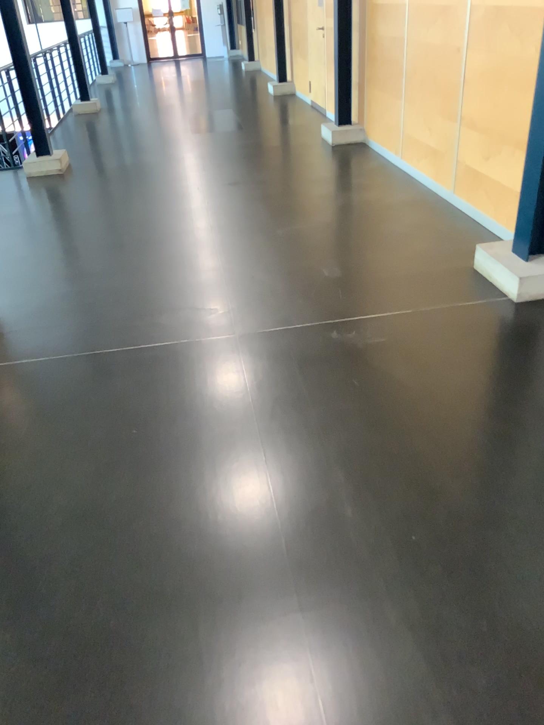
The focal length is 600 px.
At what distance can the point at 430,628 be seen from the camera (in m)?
1.60

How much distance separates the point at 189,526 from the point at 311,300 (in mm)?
1737

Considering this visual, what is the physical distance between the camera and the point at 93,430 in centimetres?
246

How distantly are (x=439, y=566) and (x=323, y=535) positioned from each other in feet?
1.18

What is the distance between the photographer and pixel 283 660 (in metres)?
1.55

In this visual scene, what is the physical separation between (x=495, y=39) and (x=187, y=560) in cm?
352

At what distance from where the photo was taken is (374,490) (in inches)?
81.1

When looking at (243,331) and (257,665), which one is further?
(243,331)

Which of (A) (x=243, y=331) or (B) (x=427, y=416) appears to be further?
(A) (x=243, y=331)

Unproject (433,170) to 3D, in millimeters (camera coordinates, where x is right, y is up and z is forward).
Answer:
(1343, 1525, 4949)

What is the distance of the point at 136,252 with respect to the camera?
4.21 metres

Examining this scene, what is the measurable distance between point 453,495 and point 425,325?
1215 millimetres

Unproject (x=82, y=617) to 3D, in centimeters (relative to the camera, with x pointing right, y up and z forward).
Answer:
(-53, -74, 170)

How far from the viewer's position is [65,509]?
2072 mm

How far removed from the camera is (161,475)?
219cm

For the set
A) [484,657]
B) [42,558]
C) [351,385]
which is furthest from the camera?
[351,385]

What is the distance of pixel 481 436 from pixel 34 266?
3.16 meters

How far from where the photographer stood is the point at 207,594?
1735mm

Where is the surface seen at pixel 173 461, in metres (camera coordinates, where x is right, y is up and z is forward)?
(-0.37, -0.40, 2.26)

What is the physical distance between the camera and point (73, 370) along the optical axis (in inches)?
113

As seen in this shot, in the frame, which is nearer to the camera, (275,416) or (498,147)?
(275,416)

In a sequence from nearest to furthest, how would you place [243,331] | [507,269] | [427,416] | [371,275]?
[427,416]
[243,331]
[507,269]
[371,275]

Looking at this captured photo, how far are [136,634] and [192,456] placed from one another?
29.4 inches
